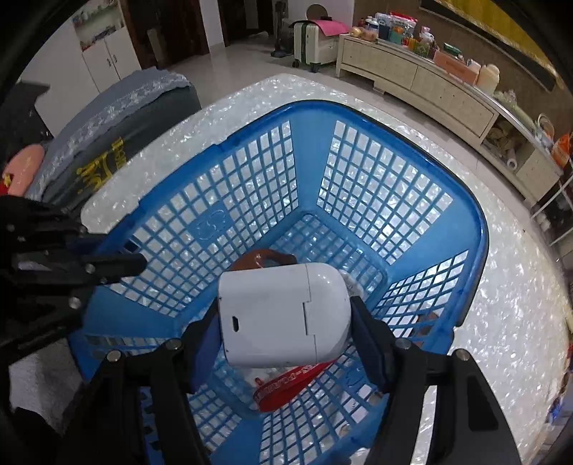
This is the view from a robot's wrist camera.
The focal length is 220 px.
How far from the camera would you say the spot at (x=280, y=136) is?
approximately 173 millimeters
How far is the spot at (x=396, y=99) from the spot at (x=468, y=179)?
approximately 1381 millimeters
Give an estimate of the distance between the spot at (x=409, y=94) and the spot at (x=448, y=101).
approximately 284 millimeters
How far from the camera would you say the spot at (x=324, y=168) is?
approximately 217 millimeters
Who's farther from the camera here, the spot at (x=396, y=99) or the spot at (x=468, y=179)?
the spot at (x=396, y=99)
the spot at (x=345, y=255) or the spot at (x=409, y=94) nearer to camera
the spot at (x=345, y=255)
